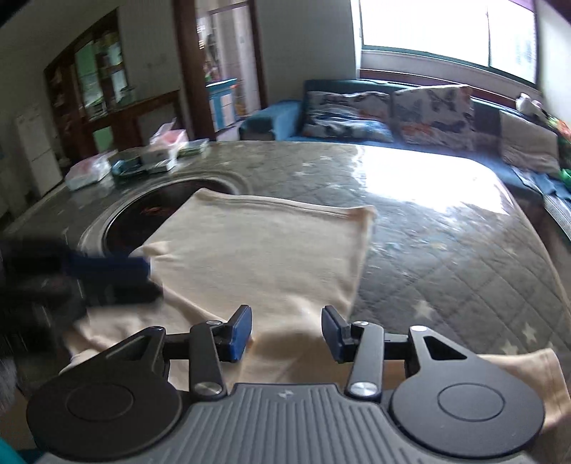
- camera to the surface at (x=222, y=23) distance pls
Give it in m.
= 3.12
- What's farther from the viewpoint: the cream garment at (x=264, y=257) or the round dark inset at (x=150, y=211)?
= round dark inset
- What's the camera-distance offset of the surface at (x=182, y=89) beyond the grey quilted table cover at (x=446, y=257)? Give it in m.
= 1.91
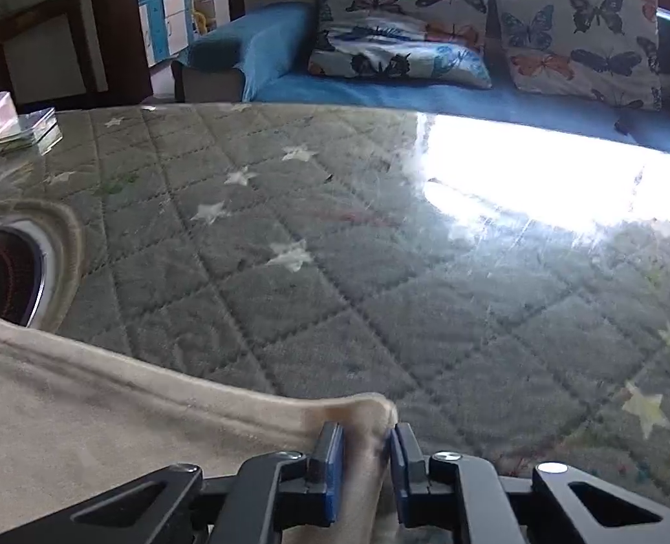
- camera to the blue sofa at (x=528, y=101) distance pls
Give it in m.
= 1.36
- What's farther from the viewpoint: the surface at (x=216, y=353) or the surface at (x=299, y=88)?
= surface at (x=299, y=88)
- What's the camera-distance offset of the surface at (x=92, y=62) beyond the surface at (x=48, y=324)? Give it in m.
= 1.97
